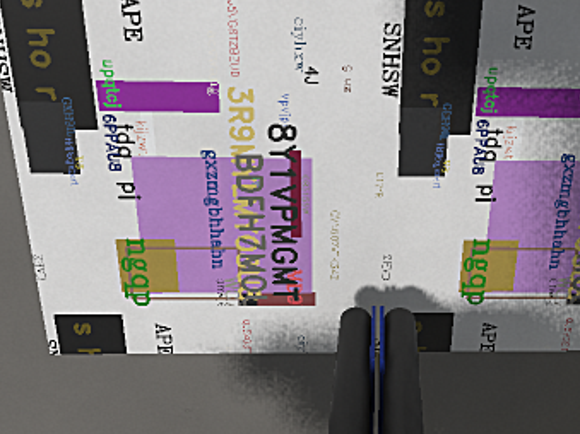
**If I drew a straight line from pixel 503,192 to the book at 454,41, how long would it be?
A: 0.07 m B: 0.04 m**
B

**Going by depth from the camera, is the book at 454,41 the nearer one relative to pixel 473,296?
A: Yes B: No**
A

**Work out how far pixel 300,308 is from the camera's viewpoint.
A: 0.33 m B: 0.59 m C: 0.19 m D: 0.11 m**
C

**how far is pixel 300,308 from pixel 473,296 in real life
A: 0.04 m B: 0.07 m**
A

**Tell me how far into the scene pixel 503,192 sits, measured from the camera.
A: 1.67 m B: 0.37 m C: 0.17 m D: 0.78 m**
C

